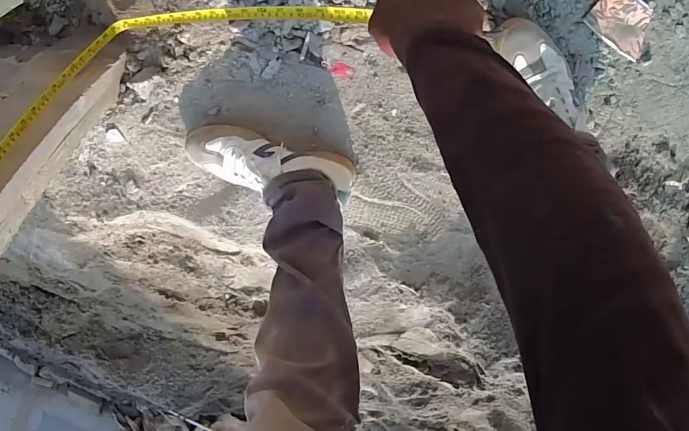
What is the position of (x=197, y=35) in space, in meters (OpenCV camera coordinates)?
(-0.205, -0.284, 0.571)

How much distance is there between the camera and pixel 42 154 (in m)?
0.434

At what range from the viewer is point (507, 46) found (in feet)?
1.656

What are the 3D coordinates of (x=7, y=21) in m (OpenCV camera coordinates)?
(-0.524, -0.368, 0.482)

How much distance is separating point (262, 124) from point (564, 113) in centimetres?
47.5

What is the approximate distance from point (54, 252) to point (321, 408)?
97.3 centimetres

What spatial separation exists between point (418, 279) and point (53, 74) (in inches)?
28.79

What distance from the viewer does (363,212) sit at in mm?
762

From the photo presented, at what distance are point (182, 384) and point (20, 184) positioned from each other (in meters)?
1.442

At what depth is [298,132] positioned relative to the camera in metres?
0.690

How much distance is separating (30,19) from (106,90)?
212 millimetres

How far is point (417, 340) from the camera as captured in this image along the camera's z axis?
940 mm

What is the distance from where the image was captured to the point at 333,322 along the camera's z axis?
0.501 m

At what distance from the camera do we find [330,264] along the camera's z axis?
572 millimetres

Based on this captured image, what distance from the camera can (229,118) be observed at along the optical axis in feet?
2.207

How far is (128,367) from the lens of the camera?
4.837 feet

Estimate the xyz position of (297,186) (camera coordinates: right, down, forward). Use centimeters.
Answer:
(-6.5, -4.1, 58.8)

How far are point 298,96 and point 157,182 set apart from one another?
34.1 cm
